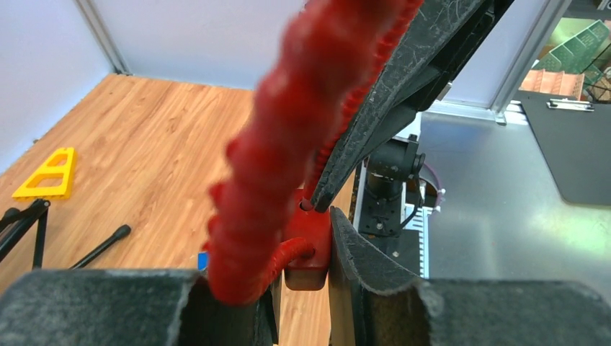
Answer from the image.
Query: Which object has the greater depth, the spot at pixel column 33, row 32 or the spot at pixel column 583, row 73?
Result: It would be the spot at pixel column 583, row 73.
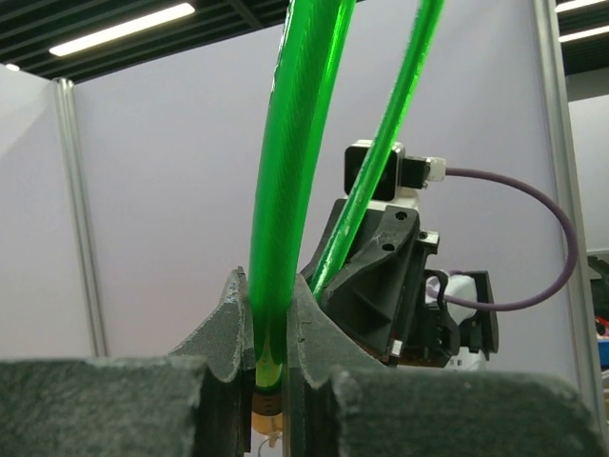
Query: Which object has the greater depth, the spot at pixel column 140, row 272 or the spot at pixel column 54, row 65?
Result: It would be the spot at pixel column 54, row 65.
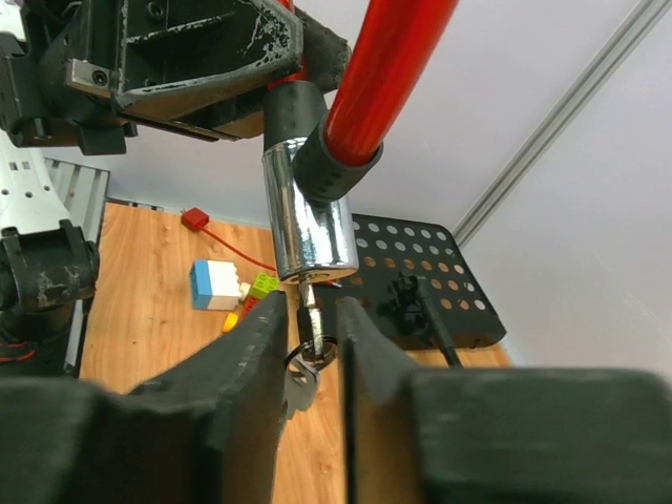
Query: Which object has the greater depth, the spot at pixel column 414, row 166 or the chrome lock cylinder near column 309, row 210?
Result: It would be the spot at pixel column 414, row 166.
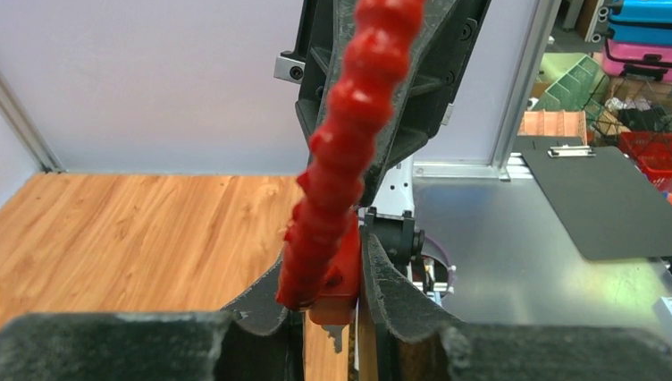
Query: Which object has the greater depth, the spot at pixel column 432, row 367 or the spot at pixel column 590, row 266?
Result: It would be the spot at pixel column 590, row 266.
